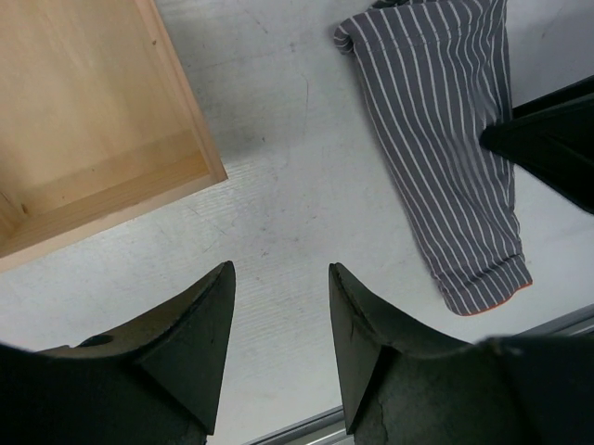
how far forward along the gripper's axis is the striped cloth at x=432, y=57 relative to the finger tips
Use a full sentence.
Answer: The approach depth from the fingertips to the striped cloth at x=432, y=57 is about 136 millimetres.
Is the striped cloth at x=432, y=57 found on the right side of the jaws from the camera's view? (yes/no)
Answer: Yes
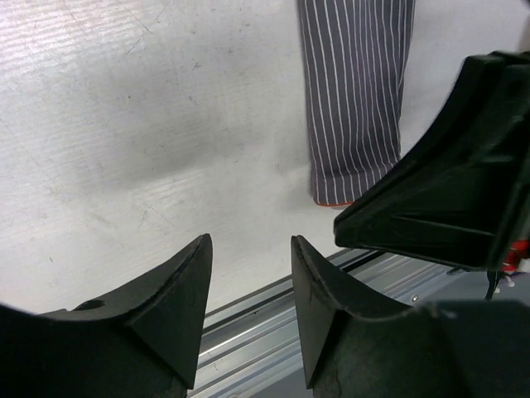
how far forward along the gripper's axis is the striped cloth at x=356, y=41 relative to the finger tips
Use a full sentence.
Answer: The approach depth from the fingertips to the striped cloth at x=356, y=41 is about 162 millimetres.
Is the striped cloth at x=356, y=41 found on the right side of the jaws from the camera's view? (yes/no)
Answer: Yes
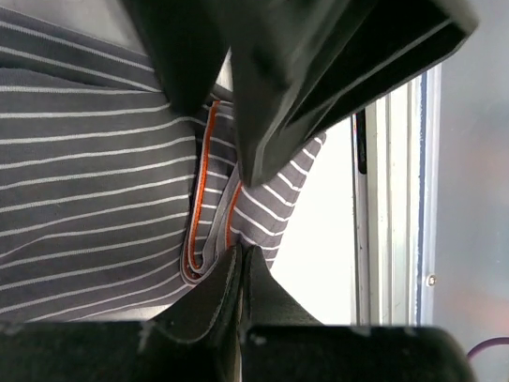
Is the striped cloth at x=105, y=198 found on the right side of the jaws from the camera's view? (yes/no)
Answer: No
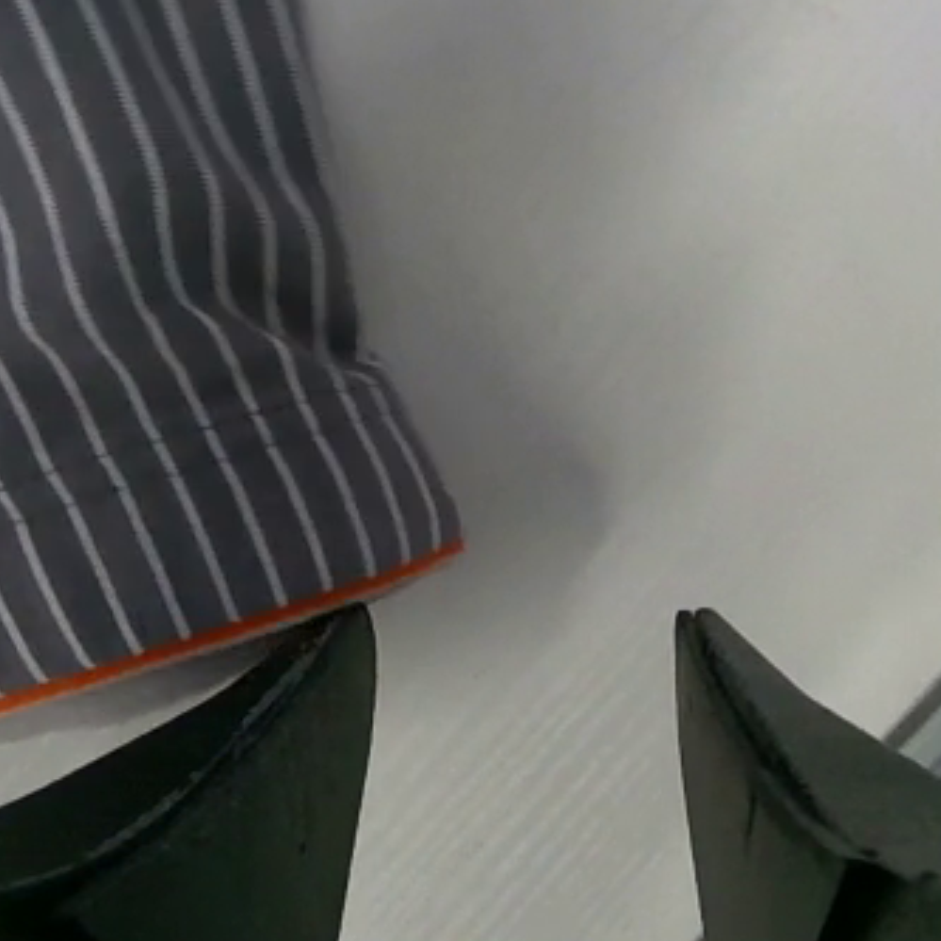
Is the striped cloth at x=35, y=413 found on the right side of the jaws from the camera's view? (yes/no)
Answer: No
